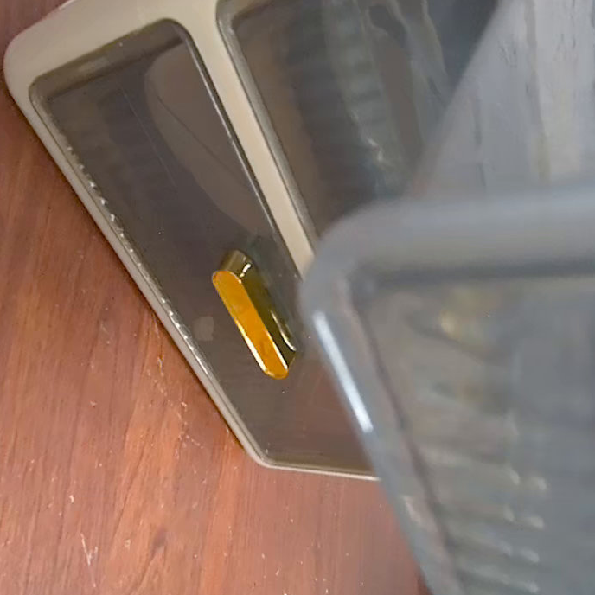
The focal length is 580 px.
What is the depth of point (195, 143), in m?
0.170
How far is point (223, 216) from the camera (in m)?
0.186
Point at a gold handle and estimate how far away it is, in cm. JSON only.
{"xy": [252, 325], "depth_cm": 20.5}
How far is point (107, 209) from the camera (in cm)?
20.7
